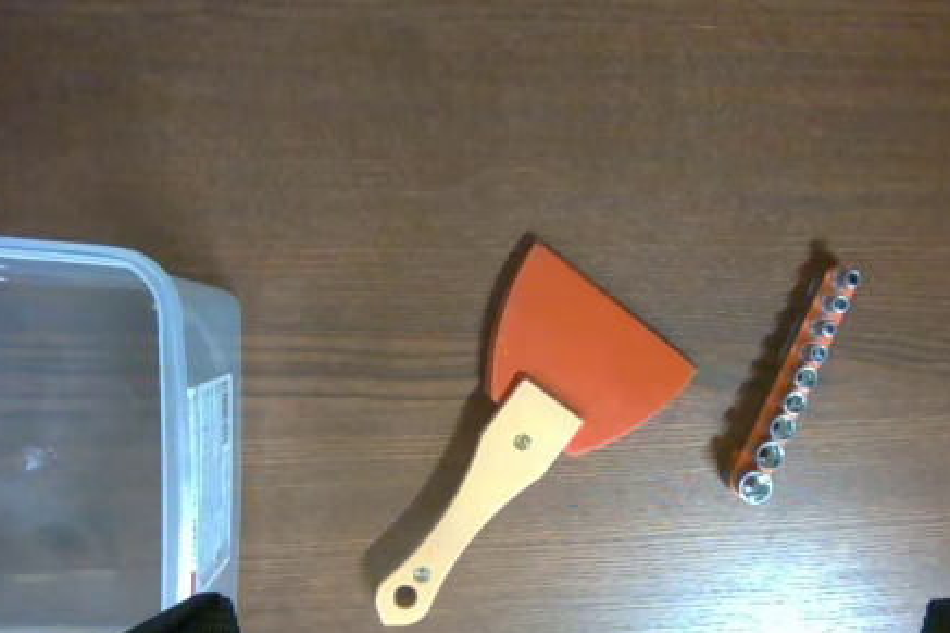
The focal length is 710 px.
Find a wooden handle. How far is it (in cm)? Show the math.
Pixel: (531, 427)
Opposite edges: (382, 620), (553, 400)
Span in the image = √((553 - 382)² + (620 - 400)²) = 279 px
True span ≈ 12.6 cm
Distance from the camera = focal length · true span / span in the image = 710 · 12.6 / 279 = 32.1 cm
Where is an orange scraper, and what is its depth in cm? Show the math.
Pixel: (585, 373)
Opposite edges: (377, 607), (616, 305)
Span in the image = √((616 - 377)² + (607 - 305)²) = 385 px
True span ≈ 17.5 cm
Distance from the camera = focal length · true span / span in the image = 710 · 17.5 / 385 = 32.3 cm
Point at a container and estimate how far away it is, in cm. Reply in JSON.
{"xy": [64, 353], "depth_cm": 30.6}
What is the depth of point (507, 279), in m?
0.329
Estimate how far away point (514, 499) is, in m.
0.337
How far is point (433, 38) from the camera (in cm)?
31.6
